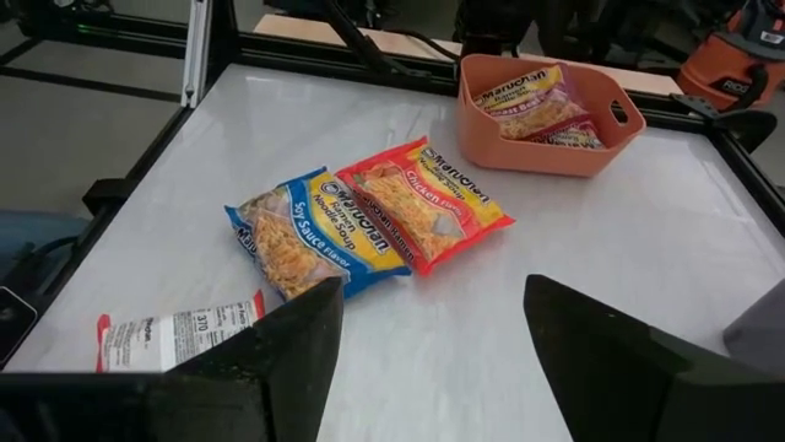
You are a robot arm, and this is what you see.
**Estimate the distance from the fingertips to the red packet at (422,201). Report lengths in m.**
0.272

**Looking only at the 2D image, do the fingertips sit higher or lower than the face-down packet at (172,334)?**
higher

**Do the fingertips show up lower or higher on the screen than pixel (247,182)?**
lower

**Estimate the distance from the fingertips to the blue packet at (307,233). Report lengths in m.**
0.242

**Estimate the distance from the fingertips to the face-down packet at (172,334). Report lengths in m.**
0.223

